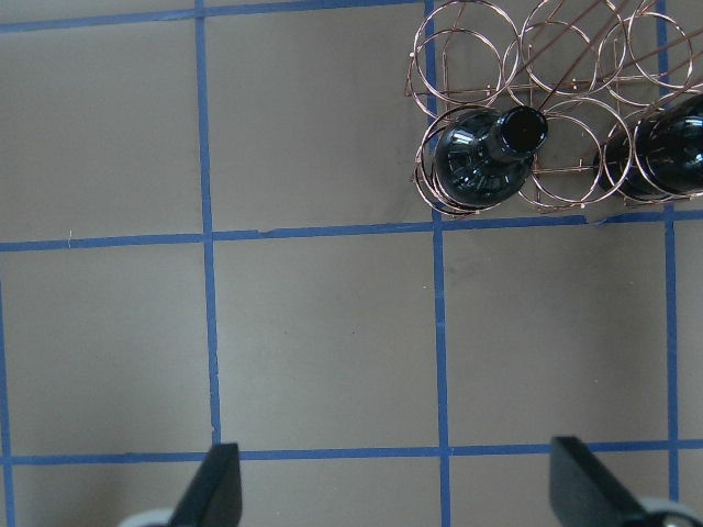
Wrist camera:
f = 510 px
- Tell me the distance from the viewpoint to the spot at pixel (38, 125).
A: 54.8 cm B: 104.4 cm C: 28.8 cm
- A: 54.8 cm
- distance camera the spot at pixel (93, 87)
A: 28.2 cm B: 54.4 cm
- B: 54.4 cm
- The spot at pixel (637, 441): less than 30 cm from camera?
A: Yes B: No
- B: No
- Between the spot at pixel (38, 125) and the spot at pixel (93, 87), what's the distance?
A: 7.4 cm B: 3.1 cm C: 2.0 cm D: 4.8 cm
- A: 7.4 cm
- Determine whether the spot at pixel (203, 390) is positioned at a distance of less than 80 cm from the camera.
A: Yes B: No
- A: Yes
